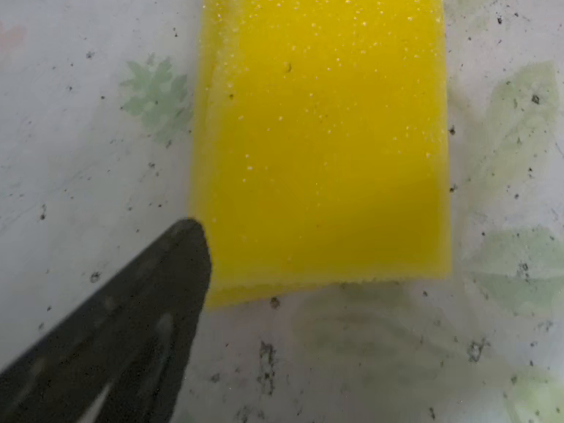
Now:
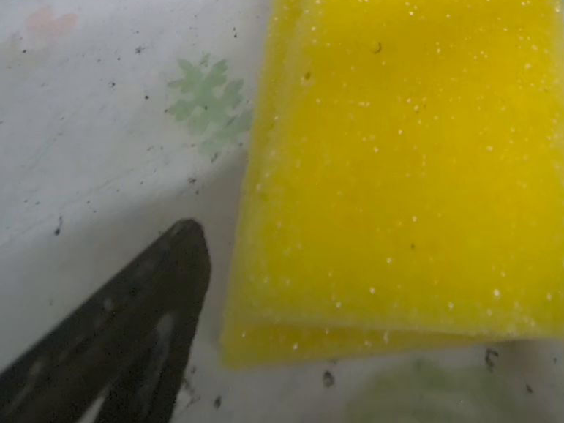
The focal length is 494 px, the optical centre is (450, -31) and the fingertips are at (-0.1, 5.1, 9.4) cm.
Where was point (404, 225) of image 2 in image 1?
[311, 210]
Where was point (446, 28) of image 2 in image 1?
[345, 45]
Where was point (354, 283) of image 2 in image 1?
[275, 255]
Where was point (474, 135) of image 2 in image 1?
[365, 135]
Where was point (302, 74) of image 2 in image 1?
[226, 95]
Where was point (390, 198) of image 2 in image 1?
[301, 191]
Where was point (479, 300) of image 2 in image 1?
[367, 258]
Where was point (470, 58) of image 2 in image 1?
[364, 70]
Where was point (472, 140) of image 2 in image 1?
[364, 139]
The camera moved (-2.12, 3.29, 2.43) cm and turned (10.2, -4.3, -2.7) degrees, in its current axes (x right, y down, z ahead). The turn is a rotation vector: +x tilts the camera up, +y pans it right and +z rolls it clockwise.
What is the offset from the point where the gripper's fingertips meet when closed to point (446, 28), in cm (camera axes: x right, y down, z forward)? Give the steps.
Same point in image 1: (345, 45)
Lens distortion: small
Without the rotation = (345, 45) rotated by (-10.2, 4.3, 2.7) degrees = (374, 132)
Shift in y = 132 − 28 = 104 px
Pixels from centre = 132 − (-31) = 163 px
Depth = (focal length × move down − pixels from centre × move ahead) / shift = (494 × 3.29 − 163 × 2.43) / 104 = (1625.26 − 396.09) / 104 = 1229.17 / 104 = 11.8 cm
Right of the camera = (x − centre x) × depth / focal length = (446 − 450) × 11.8 / 494 = -0.1 cm
Down from the camera = (y − centre y) × depth / focal length = (28 − (-31)) × 11.8 / 494 = 1.4 cm
Offset = (right, down, depth) − fingertips = (-0.1, 1.4, 11.8) − (-0.1, 5.1, 9.4) = (0.0, -3.7, 2.4) cm
Between the fingers? no
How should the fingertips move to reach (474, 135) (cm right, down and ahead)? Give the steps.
Same point in image 1: (365, 135)
Lens distortion: small
Without the rotation = (365, 135) rotated by (-10.2, 4.3, 2.7) degrees = (387, 234)
Shift in y = 234 − 135 = 99 px
Pixels from centre = 234 − (-31) = 265 px
Depth = (focal length × move down − pixels from centre × move ahead) / shift = (494 × 3.29 − 265 × 2.43) / 99 = (1625.26 − 643.95) / 99 = 981.31 / 99 = 9.9 cm
Right of the camera ≈ 0.5 cm
Down from the camera ≈ 3.1 cm
Offset = (right, down, depth) − fingertips = (0.5, 3.1, 9.9) − (-0.1, 5.1, 9.4) = (0.6, -2.0, 0.5) cm
Between the fingers? maybe
